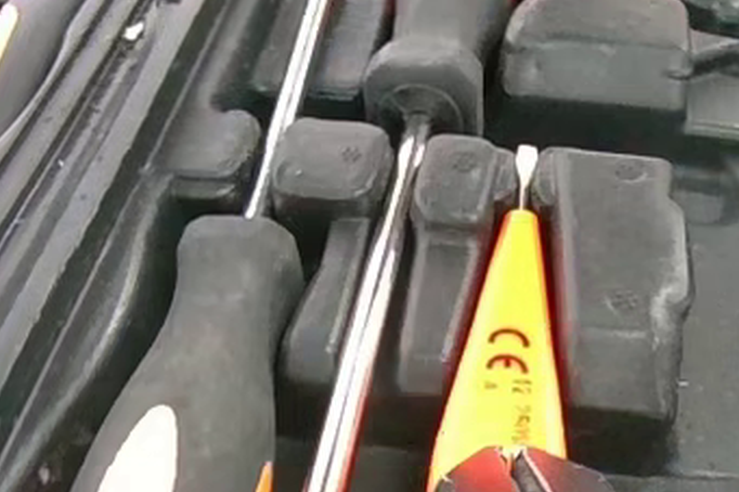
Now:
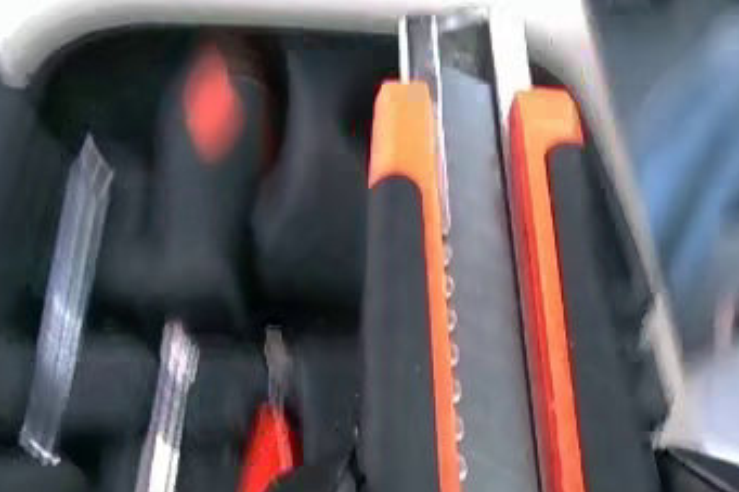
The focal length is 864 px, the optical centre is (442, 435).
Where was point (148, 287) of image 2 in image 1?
[389, 75]
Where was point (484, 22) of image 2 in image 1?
out of view
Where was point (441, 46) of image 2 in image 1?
out of view
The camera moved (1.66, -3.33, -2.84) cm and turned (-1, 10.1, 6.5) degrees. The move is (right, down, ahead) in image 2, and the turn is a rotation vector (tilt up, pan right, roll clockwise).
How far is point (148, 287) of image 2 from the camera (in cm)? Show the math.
In image 1: (389, 75)
Lens distortion: small
With the camera's turn undone = (389, 75) rotated by (1, -10.1, -6.5) degrees = (189, 63)
Shift in y = 63 - 287 = -224 px
Pixels from centre = 63 - 435 = -372 px
Depth = (focal length * move down - pixels from centre * move ahead) / shift = (864 * (-3.33) - (-372) * (-2.84)) / (-224) = (-2877.12 - 1056.48) / (-224) = -3933.6 / (-224) = 17.6 cm
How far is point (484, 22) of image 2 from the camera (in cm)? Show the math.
In image 1: out of view, so can't triangulate
Estimated depth ~ 13.8 cm
